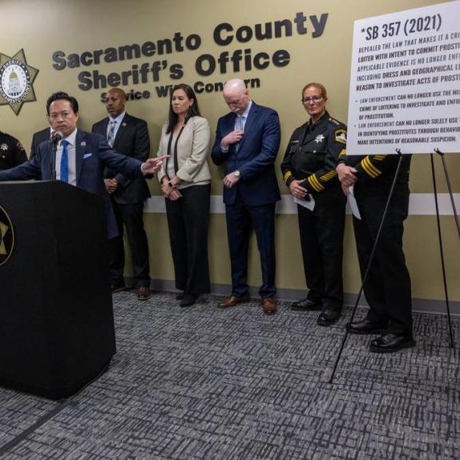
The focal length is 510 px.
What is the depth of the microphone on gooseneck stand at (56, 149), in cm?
340.0
